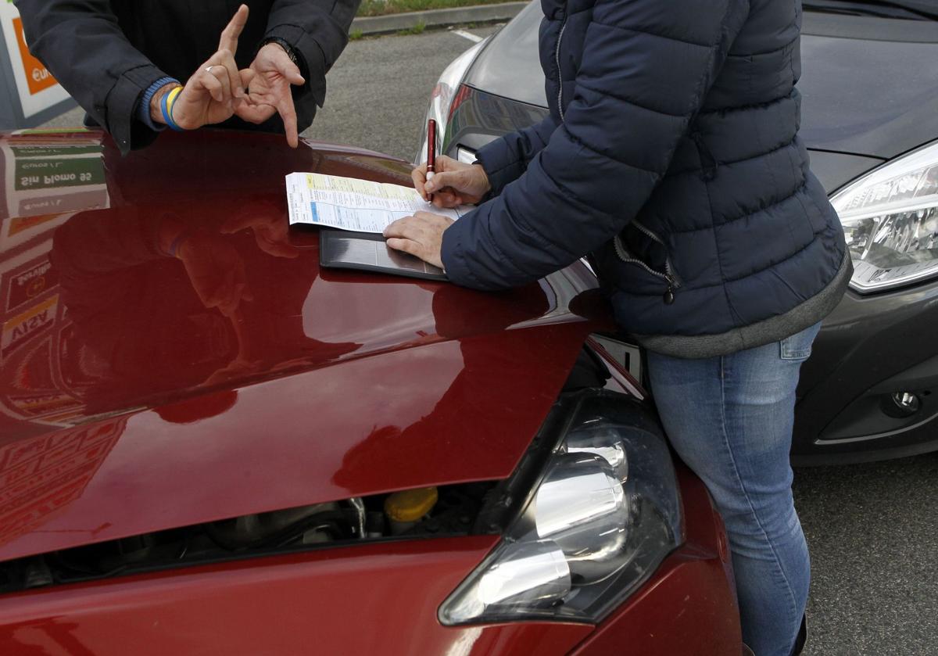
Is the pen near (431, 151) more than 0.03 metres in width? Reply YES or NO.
NO
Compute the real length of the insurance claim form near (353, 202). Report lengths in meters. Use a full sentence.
Tip to tip, the insurance claim form near (353, 202) measures about 0.28 metres.
